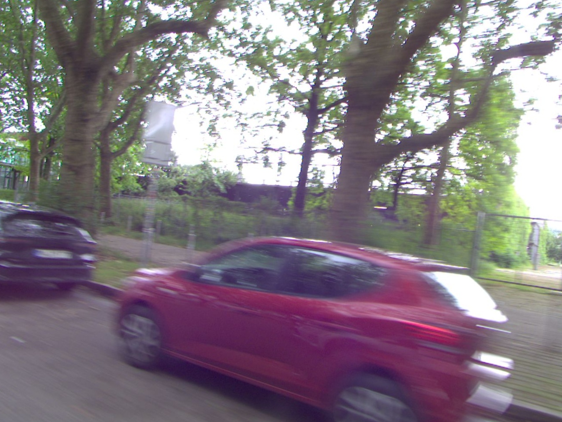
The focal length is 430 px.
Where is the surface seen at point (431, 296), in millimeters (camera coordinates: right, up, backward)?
(1092, -594, -2977)

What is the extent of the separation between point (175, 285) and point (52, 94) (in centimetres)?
3841

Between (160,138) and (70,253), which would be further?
(160,138)

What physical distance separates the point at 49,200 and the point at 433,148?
882 cm

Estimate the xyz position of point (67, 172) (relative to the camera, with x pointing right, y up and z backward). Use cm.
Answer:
(-544, 94, -1161)

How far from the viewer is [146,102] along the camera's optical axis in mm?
8730

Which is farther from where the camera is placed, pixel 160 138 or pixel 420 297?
pixel 160 138

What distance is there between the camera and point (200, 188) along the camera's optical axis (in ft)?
141

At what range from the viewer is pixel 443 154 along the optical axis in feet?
44.8

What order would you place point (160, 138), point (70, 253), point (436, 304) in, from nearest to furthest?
1. point (436, 304)
2. point (70, 253)
3. point (160, 138)

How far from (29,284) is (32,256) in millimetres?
489

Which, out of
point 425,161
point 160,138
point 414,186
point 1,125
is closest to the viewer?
point 160,138

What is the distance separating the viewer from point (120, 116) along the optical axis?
28.1 metres

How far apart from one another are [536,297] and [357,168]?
32.6 feet

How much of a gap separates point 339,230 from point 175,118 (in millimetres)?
4331

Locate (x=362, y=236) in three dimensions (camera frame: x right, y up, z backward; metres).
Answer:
(1.33, -0.40, -6.82)

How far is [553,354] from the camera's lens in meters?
6.22

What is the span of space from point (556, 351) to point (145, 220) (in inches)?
794

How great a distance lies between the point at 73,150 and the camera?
11.6 m

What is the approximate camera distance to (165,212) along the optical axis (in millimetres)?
26494

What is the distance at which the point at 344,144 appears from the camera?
22.8 ft

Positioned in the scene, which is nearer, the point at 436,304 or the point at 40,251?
the point at 436,304

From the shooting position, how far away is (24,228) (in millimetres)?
6858
